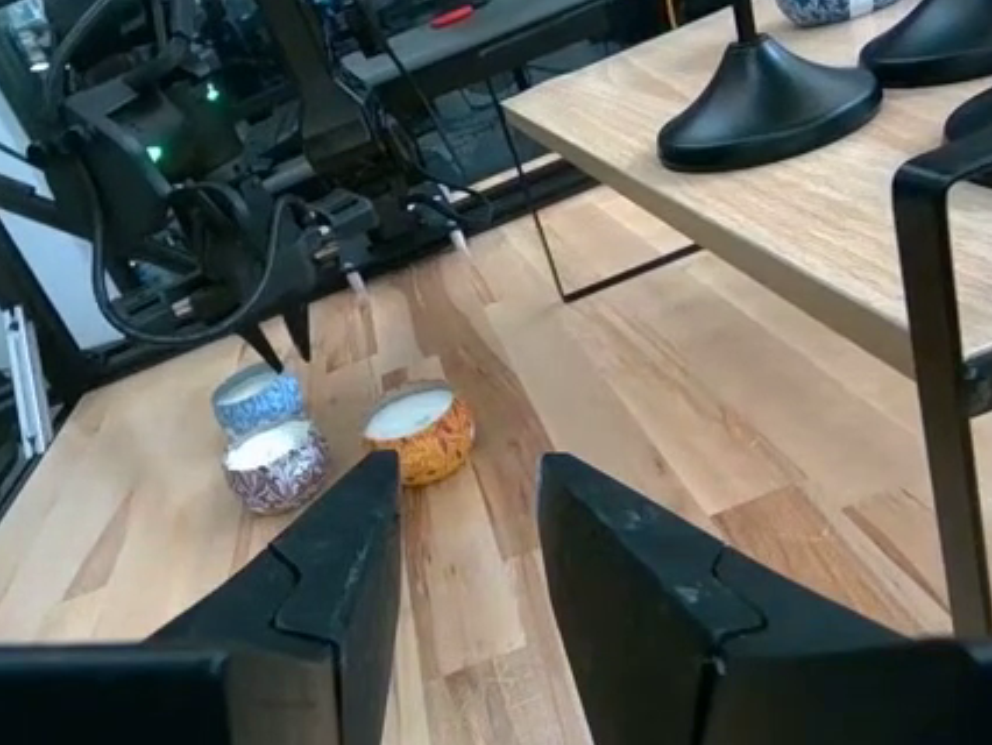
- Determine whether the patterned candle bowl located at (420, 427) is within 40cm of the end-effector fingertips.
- yes
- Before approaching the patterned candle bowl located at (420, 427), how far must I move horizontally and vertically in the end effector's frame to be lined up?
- 0.7cm left / 12.1cm down
